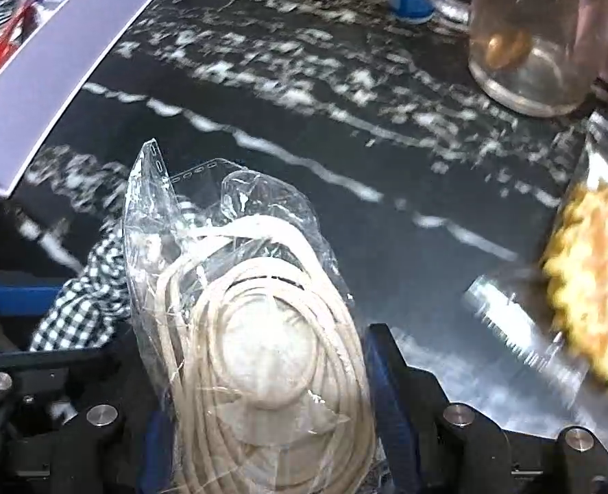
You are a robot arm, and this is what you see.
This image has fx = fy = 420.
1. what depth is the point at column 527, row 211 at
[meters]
That's 0.166 m.
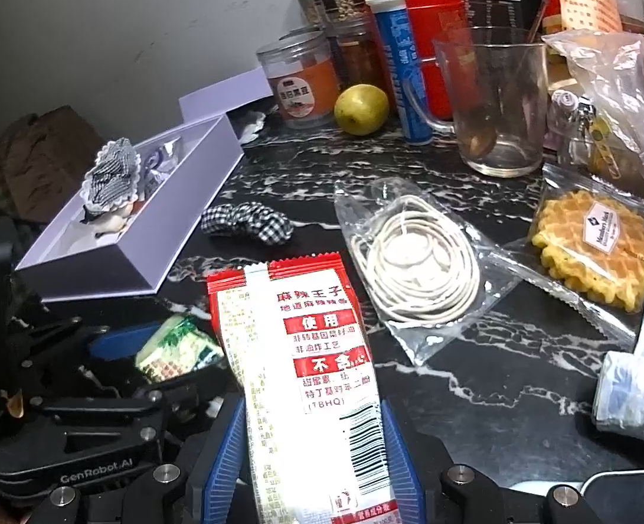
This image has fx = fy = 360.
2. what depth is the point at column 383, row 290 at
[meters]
That's 0.192 m.
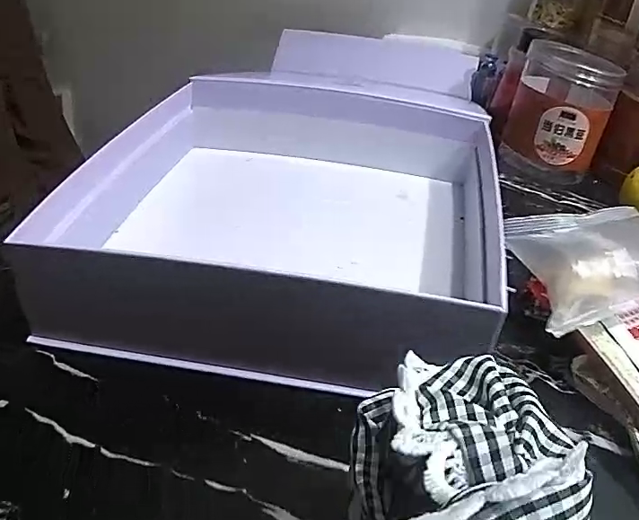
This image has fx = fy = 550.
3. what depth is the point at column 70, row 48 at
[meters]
That's 0.821 m.
